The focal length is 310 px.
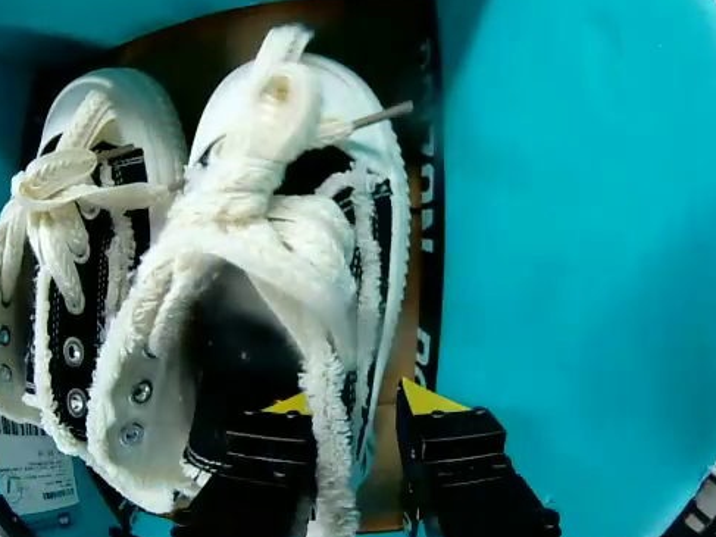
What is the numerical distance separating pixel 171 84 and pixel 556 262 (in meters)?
0.20

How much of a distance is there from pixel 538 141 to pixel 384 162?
5.1 centimetres

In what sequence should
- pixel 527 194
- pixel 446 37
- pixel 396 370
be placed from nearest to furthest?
pixel 527 194, pixel 446 37, pixel 396 370

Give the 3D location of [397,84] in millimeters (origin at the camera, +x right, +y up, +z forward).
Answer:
(20, 98, 144)

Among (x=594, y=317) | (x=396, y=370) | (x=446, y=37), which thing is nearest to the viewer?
(x=594, y=317)

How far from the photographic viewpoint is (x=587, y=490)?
0.05 meters

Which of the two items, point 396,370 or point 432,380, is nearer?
point 432,380

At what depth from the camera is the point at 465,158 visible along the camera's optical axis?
0.11 metres

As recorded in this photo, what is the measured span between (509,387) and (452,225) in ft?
0.22

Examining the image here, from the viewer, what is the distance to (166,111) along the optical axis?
122 mm

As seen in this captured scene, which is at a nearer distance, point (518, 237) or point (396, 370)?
point (518, 237)

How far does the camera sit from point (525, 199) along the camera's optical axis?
8.0 centimetres

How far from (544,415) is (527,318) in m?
0.03

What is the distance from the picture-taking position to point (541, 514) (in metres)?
0.04

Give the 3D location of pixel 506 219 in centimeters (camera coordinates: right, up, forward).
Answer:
(4.7, 1.6, 9.0)

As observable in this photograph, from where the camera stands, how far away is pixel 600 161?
0.05 m

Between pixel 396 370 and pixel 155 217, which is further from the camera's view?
pixel 396 370

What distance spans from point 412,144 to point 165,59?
0.16 meters

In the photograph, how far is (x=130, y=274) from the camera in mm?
107

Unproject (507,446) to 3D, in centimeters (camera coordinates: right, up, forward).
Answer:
(5.2, -6.2, 8.6)

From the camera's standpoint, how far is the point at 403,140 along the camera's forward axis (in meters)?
0.15

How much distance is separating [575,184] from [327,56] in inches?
5.56

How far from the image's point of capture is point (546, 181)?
0.233 feet
